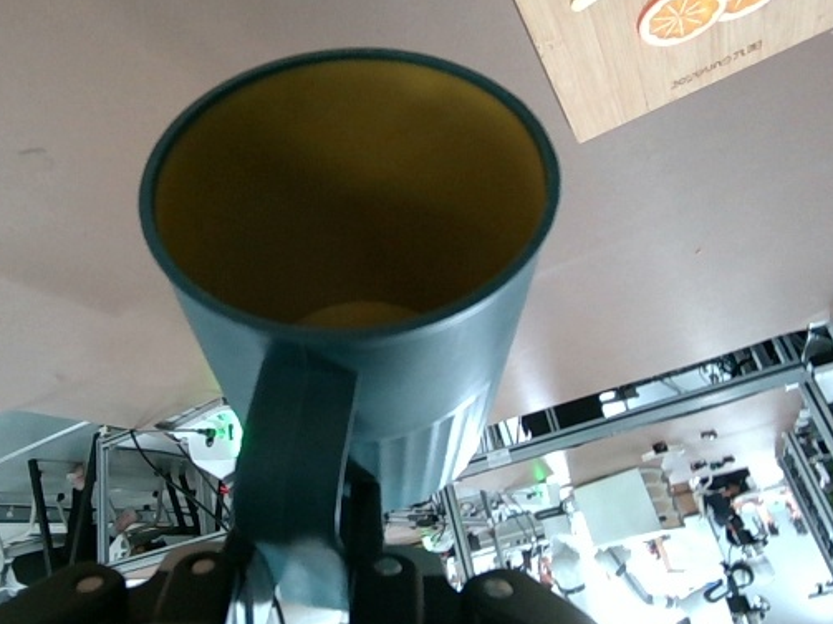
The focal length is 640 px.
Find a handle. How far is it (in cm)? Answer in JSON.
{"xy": [302, 411], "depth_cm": 11.4}
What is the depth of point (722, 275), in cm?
100.2
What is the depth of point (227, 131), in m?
0.152
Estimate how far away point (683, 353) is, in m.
1.358
